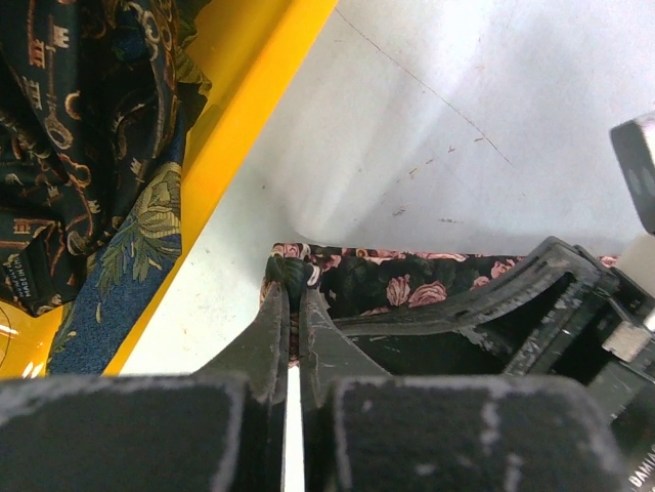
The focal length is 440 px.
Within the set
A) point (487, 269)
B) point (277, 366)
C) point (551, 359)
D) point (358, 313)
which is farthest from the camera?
point (487, 269)

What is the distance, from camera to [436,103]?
0.749 feet

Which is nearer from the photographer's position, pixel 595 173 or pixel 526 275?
pixel 526 275

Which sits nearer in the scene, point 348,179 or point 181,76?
point 181,76

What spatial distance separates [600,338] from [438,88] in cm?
14.6

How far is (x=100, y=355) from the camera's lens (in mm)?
106

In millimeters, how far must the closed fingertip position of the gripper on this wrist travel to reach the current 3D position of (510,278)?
80

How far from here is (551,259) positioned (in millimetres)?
143

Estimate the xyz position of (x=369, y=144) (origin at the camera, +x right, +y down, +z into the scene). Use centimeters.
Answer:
(2.0, -4.9, 21.5)

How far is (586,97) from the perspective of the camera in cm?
27.4

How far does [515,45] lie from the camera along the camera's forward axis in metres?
0.245

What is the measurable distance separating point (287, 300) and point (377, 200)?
0.106 metres

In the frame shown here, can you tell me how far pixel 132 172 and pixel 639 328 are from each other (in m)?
0.140

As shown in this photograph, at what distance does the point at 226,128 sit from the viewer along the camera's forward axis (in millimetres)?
123

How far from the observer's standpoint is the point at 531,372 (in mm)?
142

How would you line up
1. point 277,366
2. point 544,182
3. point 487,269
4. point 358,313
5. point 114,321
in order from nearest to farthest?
point 277,366
point 114,321
point 358,313
point 487,269
point 544,182

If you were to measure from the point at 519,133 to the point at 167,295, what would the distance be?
0.209 meters

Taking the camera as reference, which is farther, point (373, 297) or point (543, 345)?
point (373, 297)

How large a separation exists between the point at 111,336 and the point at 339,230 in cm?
12.7

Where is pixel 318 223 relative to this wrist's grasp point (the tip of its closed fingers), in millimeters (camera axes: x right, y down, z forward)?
(6, -28, 61)

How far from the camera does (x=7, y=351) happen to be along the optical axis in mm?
158

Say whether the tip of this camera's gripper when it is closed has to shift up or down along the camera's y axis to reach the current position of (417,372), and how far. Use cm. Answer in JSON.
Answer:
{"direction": "down", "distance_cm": 3.1}

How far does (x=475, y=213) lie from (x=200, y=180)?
17.4 centimetres

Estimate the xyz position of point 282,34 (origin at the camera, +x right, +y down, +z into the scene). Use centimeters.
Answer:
(-1.3, -6.1, 12.6)

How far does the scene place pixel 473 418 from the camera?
0.109 ft

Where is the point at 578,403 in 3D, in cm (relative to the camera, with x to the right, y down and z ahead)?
(1.9, 1.2, 3.5)

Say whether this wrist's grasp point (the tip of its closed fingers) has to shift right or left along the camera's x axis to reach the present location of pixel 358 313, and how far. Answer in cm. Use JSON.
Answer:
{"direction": "right", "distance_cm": 2.5}
